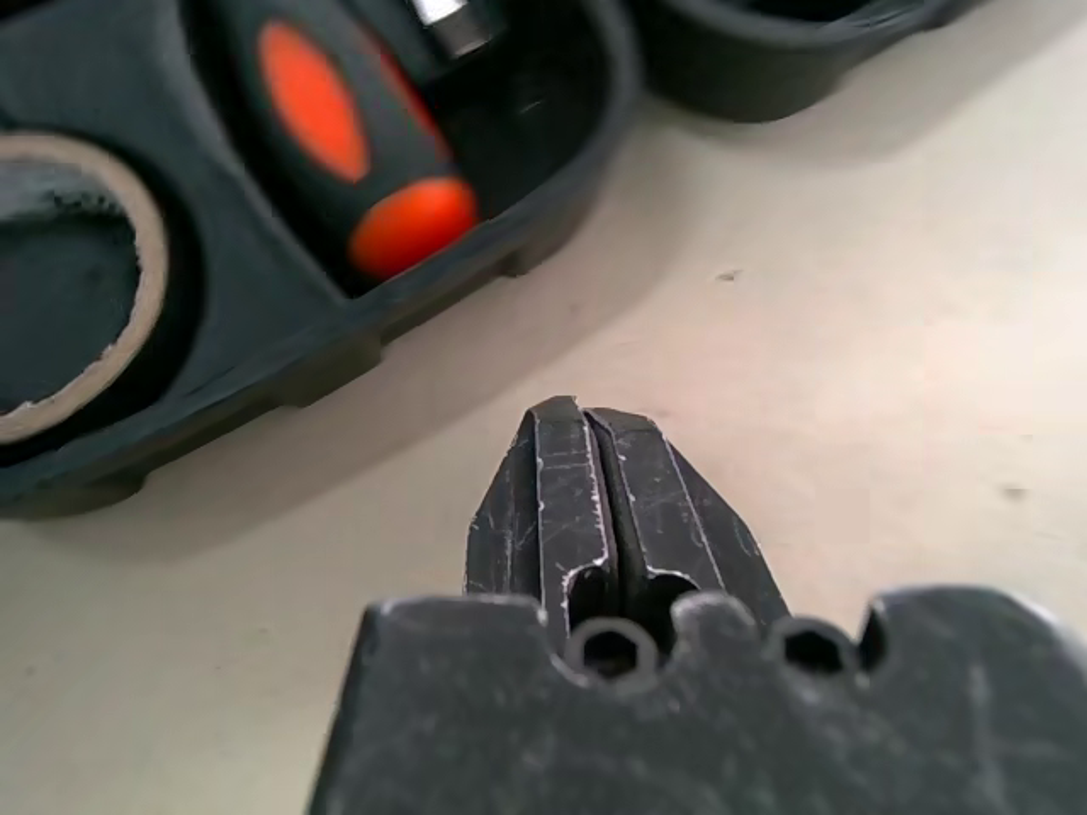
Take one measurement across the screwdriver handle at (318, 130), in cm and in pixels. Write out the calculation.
Actual size ≈ 2.7 cm
Edge pixels: (271, 157), (405, 81)
Size in pixels = √((405 − 271)² + (157 − 81)²) = 154 px
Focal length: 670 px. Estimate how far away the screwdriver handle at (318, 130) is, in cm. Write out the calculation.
Distance = focal length × actual size ÷ size in pixels = 670 × 2.7 ÷ 154 = 11.7 cm
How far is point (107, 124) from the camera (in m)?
0.113
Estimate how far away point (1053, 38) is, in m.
0.144
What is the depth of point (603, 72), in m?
0.112
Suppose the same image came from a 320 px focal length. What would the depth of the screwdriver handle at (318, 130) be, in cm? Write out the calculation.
Distance = focal length × actual size ÷ size in pixels = 320 × 2.7 ÷ 154 = 5.6 cm
